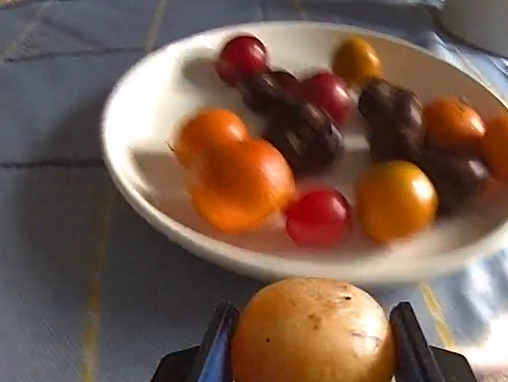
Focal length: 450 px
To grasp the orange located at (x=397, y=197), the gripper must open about 0.038 meters.
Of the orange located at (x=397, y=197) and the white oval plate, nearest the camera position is the orange.
